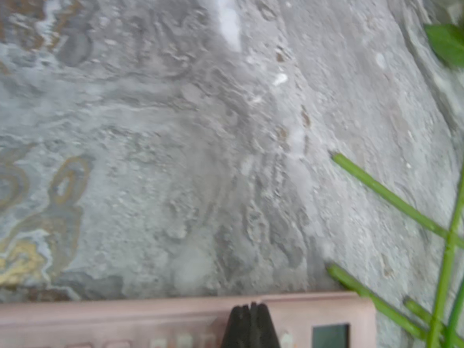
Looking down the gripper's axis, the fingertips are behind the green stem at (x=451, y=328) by 0.045 m.
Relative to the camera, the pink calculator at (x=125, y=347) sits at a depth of 0.082 m.
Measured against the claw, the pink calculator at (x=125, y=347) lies left.
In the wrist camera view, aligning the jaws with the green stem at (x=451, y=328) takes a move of 0.130 m right and 0.077 m down.
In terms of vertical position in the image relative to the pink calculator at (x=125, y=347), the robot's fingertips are further up.
